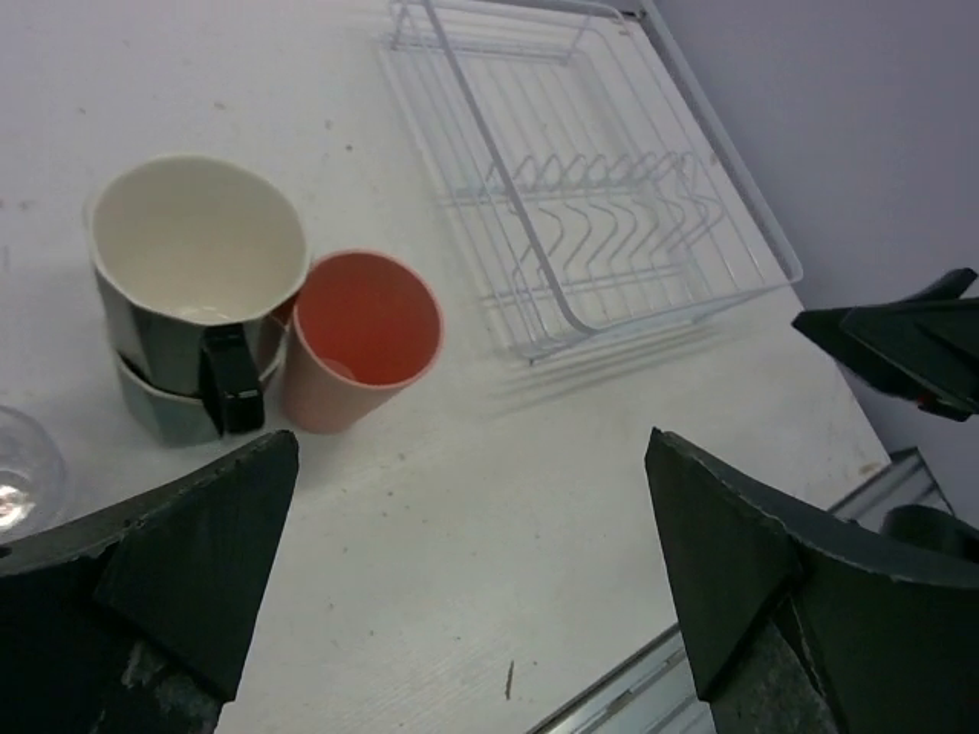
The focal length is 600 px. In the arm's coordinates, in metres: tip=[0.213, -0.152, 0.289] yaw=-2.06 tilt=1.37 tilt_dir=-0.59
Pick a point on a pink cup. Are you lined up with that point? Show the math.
Pink cup: pixel (364, 340)
Going straight down, the gripper lands at: (276, 607)
Offset right in the image ≈ 0.022 m
Offset up in the image ≈ 0.170 m
Image right, in the arm's axes = (cos(yaw), sin(yaw)) = (cos(-2.06), sin(-2.06)) = (-0.470, -0.883)
Image up, in the arm's axes = (-sin(yaw), cos(yaw)) = (0.883, -0.470)
Move = offset right × image right + offset up × image up = 0.022 × (-0.470, -0.883) + 0.170 × (0.883, -0.470) = (0.140, -0.099) m
New position = tip + move = (0.213, -0.152) + (0.140, -0.099) = (0.353, -0.251) m
Distance to move = √(0.140² + (-0.099)²) = 0.171 m
Lined up (within 0.02 m)? 0.171 ≥ 0.02, so no
